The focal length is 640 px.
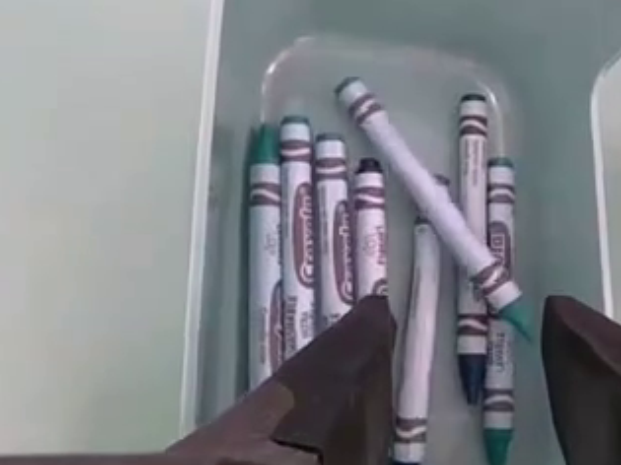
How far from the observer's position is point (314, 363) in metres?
0.081

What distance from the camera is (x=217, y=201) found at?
0.571 ft

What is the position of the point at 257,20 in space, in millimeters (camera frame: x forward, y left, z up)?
(172, 14, 56)

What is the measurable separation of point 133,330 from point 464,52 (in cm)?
12.3

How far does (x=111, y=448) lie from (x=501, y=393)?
0.334ft

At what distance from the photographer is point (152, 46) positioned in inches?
7.16

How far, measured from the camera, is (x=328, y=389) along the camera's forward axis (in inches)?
2.88

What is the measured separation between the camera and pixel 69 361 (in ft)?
0.543

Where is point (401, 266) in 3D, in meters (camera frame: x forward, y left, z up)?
(0.177, -0.026, -0.010)

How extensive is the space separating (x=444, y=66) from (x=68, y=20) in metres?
0.106

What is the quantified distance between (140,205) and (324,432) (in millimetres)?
123

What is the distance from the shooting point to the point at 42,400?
16.3cm

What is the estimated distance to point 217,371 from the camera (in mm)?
169

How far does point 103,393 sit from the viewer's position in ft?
0.544

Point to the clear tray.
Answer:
(231,152)
